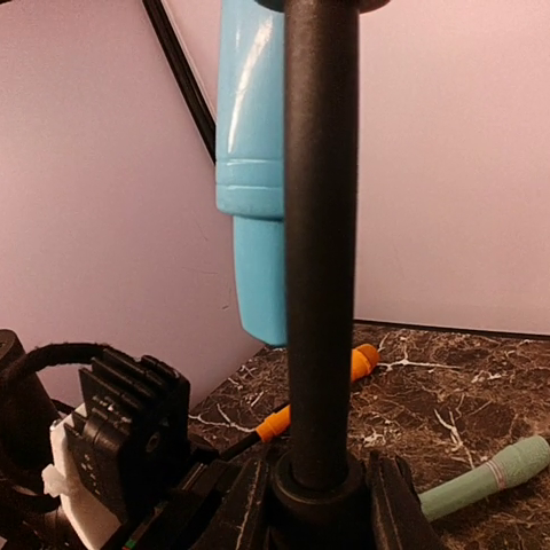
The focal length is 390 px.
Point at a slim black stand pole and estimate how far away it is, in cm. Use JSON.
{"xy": [321, 28], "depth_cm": 5.0}
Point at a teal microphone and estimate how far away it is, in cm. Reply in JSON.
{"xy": [527, 457], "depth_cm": 33.2}
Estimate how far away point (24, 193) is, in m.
0.556
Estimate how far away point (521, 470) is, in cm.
32.8
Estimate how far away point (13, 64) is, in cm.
50.9
